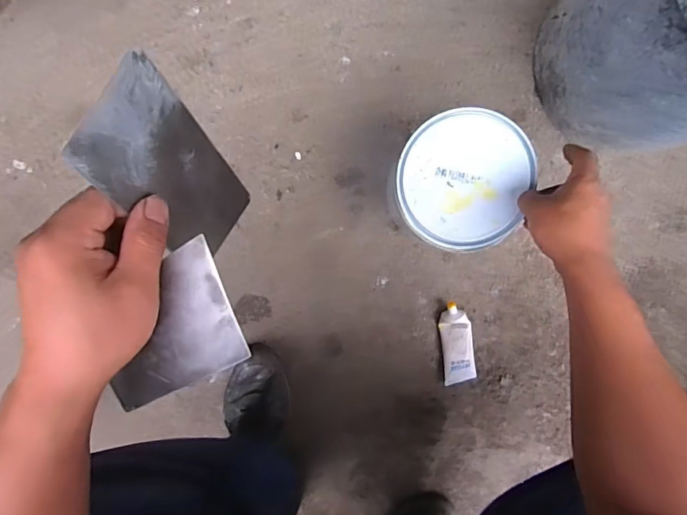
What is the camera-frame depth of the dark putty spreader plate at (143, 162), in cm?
29.5
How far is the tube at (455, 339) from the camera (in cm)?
70.2
